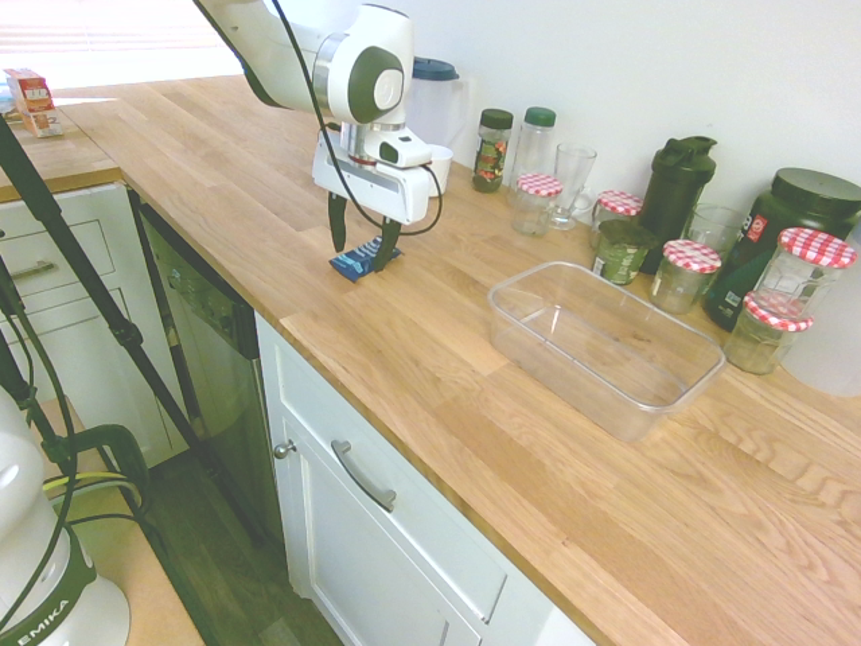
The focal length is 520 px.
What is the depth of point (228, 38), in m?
0.553
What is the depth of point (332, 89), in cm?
58.6
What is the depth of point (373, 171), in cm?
73.9
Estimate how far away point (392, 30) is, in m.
0.627
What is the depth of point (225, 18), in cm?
51.3
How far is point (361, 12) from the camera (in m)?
0.630
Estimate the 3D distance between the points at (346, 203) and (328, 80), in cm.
24.8
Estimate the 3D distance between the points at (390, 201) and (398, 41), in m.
0.199
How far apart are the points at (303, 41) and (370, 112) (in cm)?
10.5
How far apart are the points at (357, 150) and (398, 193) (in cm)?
7.9
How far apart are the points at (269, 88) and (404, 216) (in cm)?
22.8
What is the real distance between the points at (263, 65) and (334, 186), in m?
0.218
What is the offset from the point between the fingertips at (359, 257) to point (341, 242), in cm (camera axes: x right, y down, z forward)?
-3.2, -2.5, 0.9
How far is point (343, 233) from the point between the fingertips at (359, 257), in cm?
4.8
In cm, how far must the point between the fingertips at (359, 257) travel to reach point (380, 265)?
5.1
